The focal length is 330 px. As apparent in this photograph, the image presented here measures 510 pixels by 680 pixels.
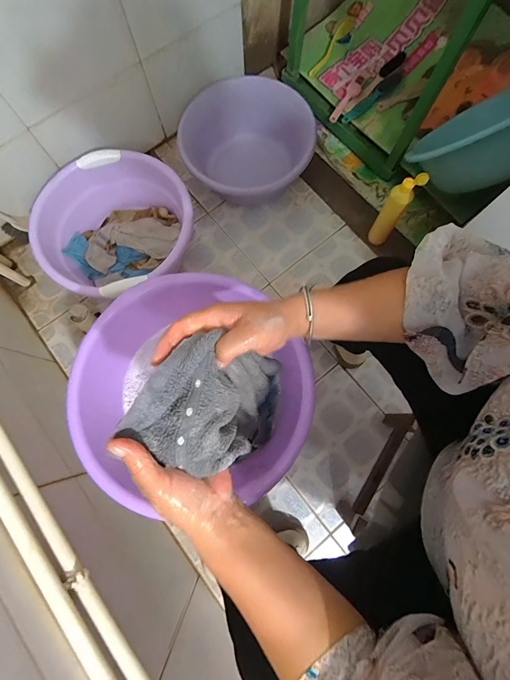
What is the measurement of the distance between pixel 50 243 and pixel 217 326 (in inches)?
28.89

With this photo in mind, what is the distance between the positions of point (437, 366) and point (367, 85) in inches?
38.48

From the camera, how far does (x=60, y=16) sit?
705 mm

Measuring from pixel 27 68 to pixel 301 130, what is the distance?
0.666 metres

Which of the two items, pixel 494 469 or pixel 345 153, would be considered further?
pixel 345 153

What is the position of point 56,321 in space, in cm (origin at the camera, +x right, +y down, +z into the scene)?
(-55.9, -5.2, 92.0)

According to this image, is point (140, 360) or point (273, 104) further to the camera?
point (273, 104)

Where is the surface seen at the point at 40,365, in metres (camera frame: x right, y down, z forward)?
(-0.528, 0.064, 0.805)

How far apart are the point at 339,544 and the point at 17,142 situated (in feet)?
4.065

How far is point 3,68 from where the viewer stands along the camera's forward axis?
28.31 inches

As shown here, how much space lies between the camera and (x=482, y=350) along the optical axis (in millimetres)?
311

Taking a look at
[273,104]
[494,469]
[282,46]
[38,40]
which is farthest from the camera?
[282,46]

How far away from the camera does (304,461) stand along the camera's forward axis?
83.0cm

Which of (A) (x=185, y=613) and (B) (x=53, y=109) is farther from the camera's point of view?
(B) (x=53, y=109)

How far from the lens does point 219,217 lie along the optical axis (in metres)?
0.984

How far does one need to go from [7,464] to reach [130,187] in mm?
762

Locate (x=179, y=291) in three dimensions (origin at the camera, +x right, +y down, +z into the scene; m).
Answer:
(-0.128, -0.081, 0.551)

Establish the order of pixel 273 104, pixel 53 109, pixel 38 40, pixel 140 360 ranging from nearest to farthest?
pixel 140 360
pixel 38 40
pixel 53 109
pixel 273 104

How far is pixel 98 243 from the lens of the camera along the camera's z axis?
2.995 ft

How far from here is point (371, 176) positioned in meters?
0.977

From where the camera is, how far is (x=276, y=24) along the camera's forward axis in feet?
3.215

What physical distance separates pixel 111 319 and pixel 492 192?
0.912m

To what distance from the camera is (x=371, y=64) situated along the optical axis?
0.973m
